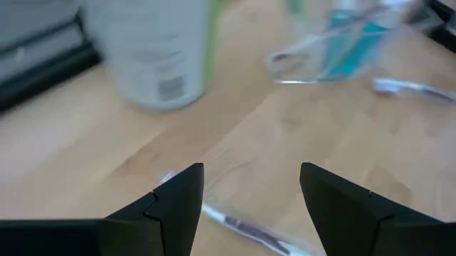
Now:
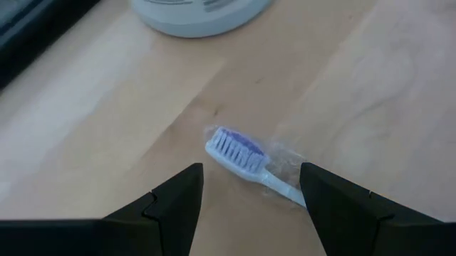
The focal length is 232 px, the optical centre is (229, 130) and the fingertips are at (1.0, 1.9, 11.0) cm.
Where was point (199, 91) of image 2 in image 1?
[146, 142]
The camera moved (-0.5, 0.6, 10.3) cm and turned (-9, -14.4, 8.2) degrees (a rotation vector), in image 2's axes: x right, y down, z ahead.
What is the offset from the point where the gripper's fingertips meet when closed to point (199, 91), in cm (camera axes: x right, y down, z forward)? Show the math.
In image 1: (146, 142)
Lens distortion: small
Corrected for the turn = (146, 142) rotated by (9, 14.4, -8.2) degrees = (207, 113)
Shift in y = 113 - 91 = 22 px
Pixels from centre = 113 - 130 = -17 px
Depth = (focal length × move down - pixels from centre × move ahead) / shift = (232 × 0.6 - (-17) × 10.3) / 22 = (139.2 - (-175.1)) / 22 = 314.3 / 22 = 14.3 cm
Right of the camera = (x - centre x) × depth / focal length = (199 - 229) × 14.3 / 232 = -1.8 cm
Down from the camera = (y - centre y) × depth / focal length = (91 - 130) × 14.3 / 232 = -2.4 cm
Offset = (right, down, depth) - fingertips = (-1.8, -2.4, 14.3) - (1.0, 1.9, 11.0) = (-2.8, -4.3, 3.3) cm
Between the fingers? no
